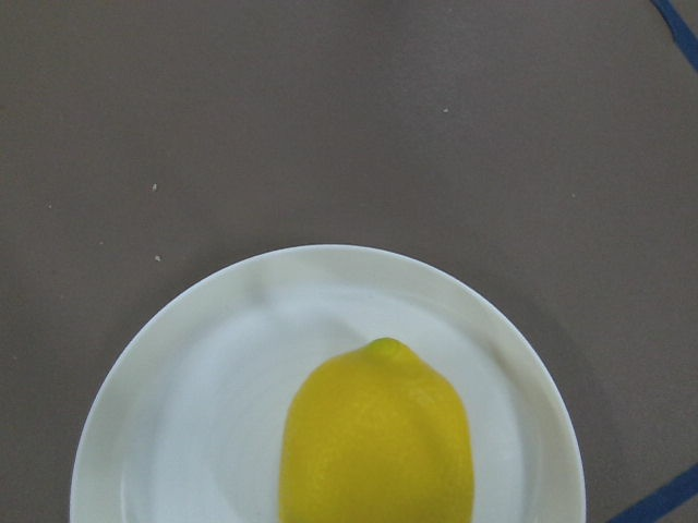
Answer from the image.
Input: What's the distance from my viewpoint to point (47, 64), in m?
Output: Roughly 0.220 m.
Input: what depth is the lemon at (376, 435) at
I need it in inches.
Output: Close to 6.5 in.
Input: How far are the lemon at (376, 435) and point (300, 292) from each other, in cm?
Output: It comes to 6.0 cm.
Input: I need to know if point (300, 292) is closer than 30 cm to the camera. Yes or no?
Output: yes
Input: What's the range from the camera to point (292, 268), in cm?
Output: About 19.0 cm.
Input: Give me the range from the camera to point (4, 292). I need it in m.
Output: Looks like 0.207 m.
